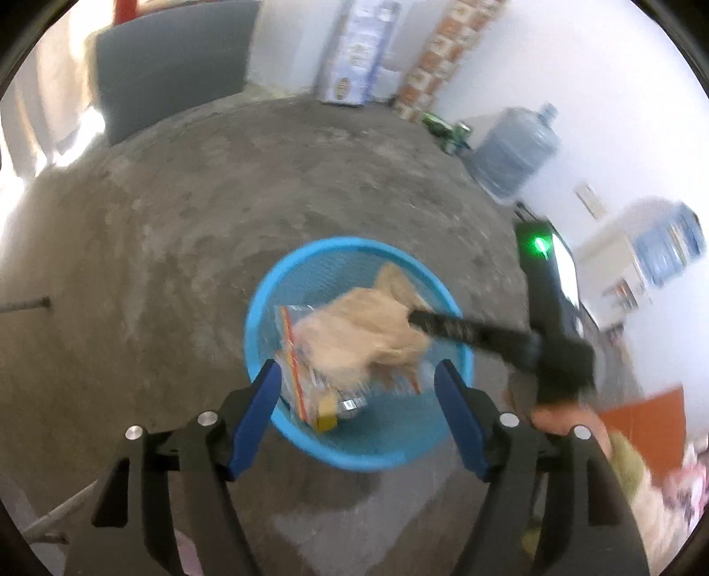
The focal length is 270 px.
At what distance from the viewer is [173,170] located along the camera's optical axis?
1.566 feet

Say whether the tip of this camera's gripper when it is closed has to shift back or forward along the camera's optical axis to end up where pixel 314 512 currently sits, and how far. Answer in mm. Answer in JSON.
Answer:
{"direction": "forward", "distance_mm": 162}

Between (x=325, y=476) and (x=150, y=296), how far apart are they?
387 mm

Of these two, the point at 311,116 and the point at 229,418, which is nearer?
the point at 229,418

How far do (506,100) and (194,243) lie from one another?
4.150ft

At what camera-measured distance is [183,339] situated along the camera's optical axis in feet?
1.13

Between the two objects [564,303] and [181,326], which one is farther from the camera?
[181,326]

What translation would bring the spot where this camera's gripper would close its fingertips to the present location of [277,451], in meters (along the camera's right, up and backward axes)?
(-0.106, -0.175, -0.191)

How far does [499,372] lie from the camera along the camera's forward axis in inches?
20.09

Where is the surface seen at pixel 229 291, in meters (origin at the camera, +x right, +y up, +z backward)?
(-0.202, 0.012, -0.406)

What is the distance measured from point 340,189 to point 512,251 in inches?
22.52

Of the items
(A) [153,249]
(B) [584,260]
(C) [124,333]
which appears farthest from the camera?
(B) [584,260]

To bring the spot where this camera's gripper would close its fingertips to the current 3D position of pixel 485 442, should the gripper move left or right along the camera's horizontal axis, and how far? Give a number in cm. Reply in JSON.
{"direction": "right", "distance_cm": 4.1}

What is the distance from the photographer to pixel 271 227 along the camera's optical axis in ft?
1.62

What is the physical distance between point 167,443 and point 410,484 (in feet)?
1.33

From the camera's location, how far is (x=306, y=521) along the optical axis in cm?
28.2

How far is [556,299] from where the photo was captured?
139 mm

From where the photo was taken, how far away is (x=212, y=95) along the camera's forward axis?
0.63 meters

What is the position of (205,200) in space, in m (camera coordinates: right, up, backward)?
(-0.305, 0.199, -0.469)

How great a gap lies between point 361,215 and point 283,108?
21.23 inches

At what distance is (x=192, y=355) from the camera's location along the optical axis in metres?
0.34

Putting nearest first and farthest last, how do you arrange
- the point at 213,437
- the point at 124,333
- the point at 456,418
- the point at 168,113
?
1. the point at 213,437
2. the point at 456,418
3. the point at 124,333
4. the point at 168,113

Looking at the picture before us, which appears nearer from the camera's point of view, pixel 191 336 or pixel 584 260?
pixel 191 336

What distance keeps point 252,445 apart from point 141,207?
1.885ft

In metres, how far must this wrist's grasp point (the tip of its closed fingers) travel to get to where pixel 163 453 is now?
0.09

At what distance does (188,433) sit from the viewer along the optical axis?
0.07 meters

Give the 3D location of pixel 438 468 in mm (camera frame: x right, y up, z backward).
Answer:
(140, -284, -378)
